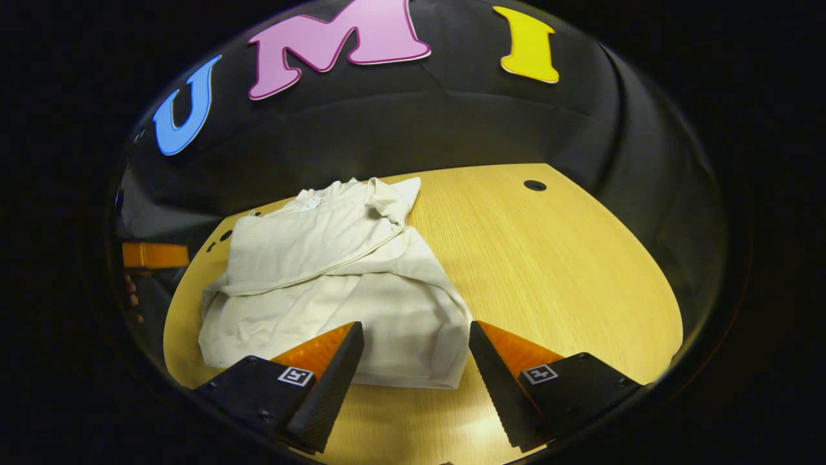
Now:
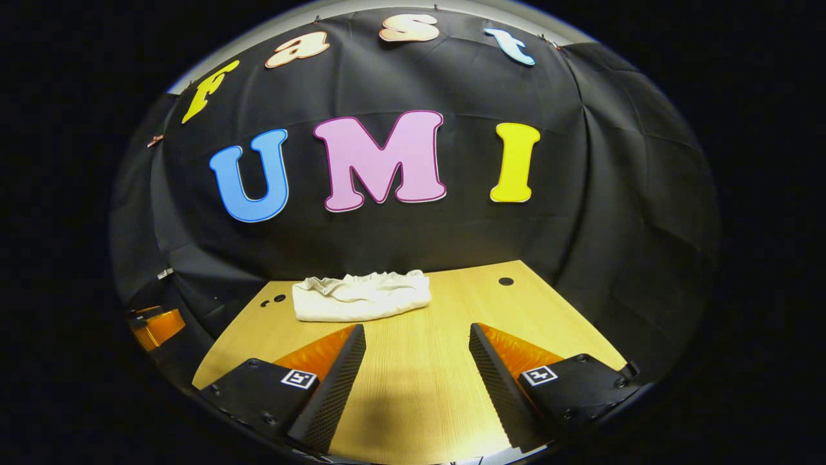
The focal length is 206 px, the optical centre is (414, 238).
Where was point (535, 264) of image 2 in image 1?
[569, 171]
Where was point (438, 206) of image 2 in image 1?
[420, 68]
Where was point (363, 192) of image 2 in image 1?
[300, 65]
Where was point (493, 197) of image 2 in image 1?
[505, 67]
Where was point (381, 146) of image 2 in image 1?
[328, 20]
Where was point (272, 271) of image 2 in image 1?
[219, 204]
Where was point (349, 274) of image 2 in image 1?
[304, 188]
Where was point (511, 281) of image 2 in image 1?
[542, 186]
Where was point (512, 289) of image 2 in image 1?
[544, 195]
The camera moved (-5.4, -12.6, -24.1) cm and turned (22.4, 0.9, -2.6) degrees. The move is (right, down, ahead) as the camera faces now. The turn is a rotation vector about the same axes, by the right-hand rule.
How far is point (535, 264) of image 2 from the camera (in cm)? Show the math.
Same point in image 1: (569, 171)
Lens distortion: too large to triangulate
Depth ≈ 78.0 cm
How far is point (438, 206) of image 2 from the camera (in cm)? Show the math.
Same point in image 1: (420, 68)
Lens distortion: too large to triangulate
Depth ≈ 62.3 cm
